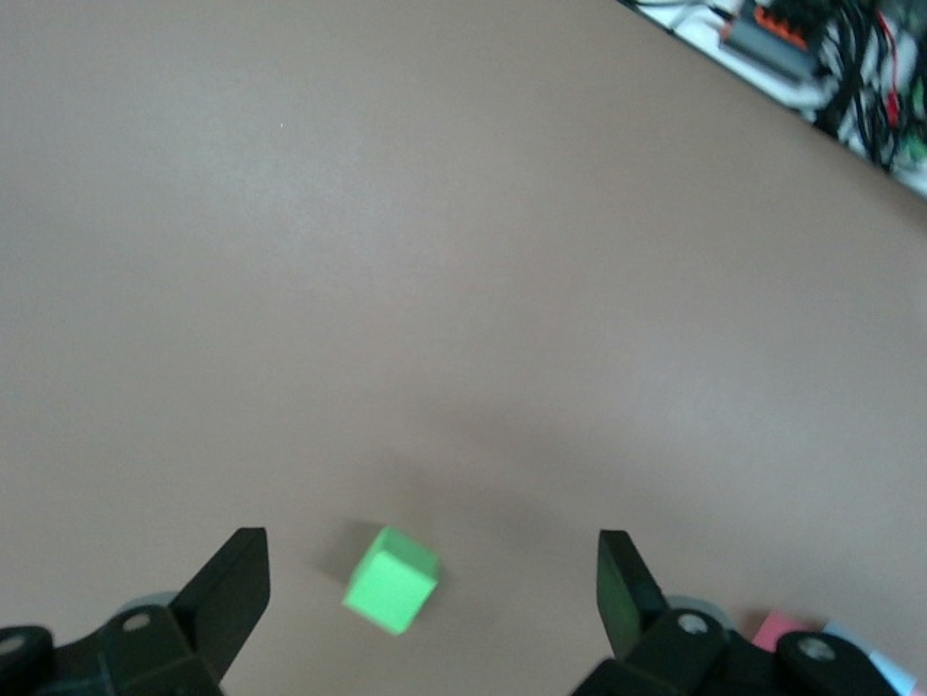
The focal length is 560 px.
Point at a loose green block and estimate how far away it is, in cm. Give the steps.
Position in the image: (391, 579)
Edges: (370, 620), (416, 544)
Span in pixels = √((416 - 370)² + (620 - 544)²) = 89 px
Real span ≈ 8.0 cm
Depth = focal length · real span / span in pixels = 560 · 8.0 / 89 = 50.3 cm
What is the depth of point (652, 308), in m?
0.575
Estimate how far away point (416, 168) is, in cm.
54.7
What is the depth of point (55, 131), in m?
0.521
